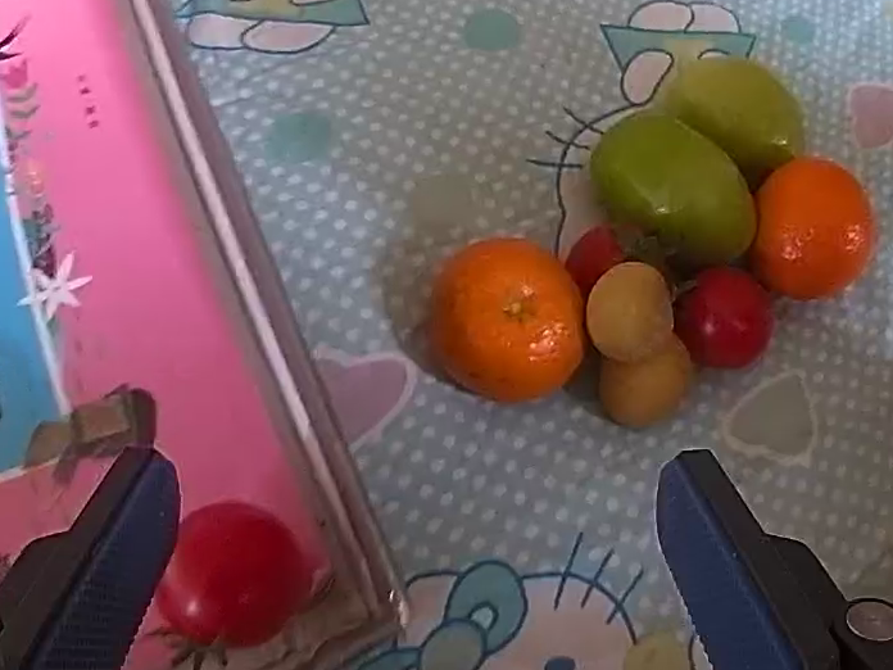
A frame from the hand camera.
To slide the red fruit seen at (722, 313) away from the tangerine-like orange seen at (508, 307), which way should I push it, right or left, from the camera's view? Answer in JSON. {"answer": "right"}
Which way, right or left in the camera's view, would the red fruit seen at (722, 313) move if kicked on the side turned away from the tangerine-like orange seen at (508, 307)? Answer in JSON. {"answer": "left"}
